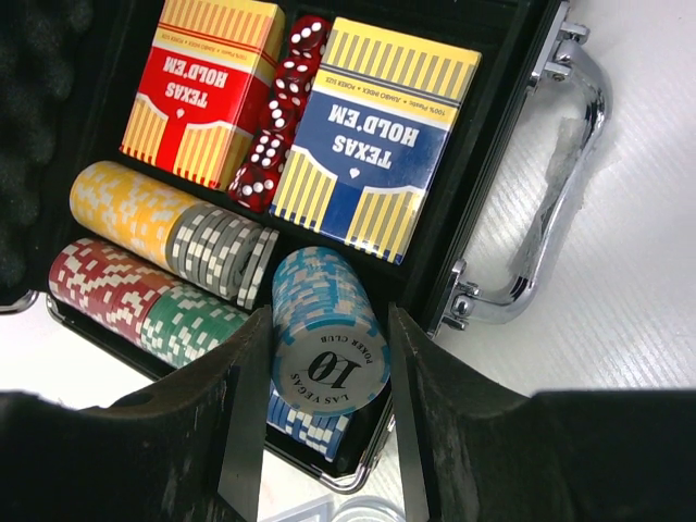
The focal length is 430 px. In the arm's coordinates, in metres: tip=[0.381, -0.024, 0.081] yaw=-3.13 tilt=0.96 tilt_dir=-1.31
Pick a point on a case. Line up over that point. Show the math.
Case: at (71, 71)
Going straight down, the gripper lands at: (333, 319)
Offset right in the image ≈ -0.152 m
Offset up in the image ≈ 0.124 m
Image right, in the arm's axes = (cos(yaw), sin(yaw)) = (cos(-3.13), sin(-3.13)) = (-1.000, -0.012)
Image up, in the arm's axes = (-sin(yaw), cos(yaw)) = (0.012, -1.000)
Move = offset right × image right + offset up × image up = -0.152 × (-1.000, -0.012) + 0.124 × (0.012, -1.000) = (0.153, -0.122) m
New position = tip + move = (0.381, -0.024) + (0.153, -0.122) = (0.534, -0.146) m
Distance to move = √(0.153² + (-0.122)²) = 0.196 m
Lined up to begin with (within 0.02 m)? 0.196 ≥ 0.02, so no
